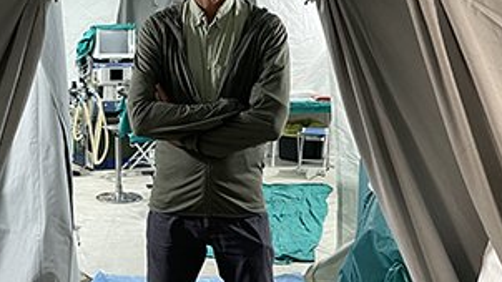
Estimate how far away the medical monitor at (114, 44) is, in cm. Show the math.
Endpoints: (94, 44), (134, 44)
Real span ≈ 27.5 cm
Span in the image = 134 - 94 = 40 px
Focal length ≈ 830 px
Depth = focal length * real span / span in the image = 830 * 27.5 / 40 = 570.6 cm
